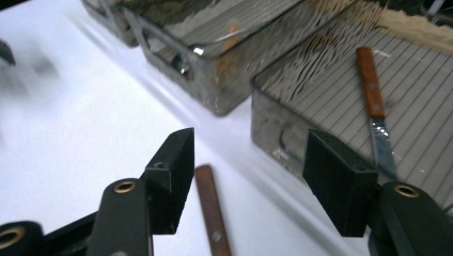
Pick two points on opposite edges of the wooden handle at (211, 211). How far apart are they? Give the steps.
Real span ≈ 1.6 cm
Endpoints: (202, 213), (221, 209)
Span in pixels = sqrt((221 - 202)^2 + (213 - 209)^2) = 19 px
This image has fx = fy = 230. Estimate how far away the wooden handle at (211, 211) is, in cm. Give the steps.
Depth = focal length * real span / span in pixels = 230 * 1.6 / 19 = 19.4 cm
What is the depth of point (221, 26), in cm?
33.7
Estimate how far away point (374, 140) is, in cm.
20.9
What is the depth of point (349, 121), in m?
0.224
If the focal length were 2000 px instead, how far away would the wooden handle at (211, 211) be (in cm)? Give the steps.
Depth = focal length * real span / span in pixels = 2000 * 1.6 / 19 = 168.4 cm
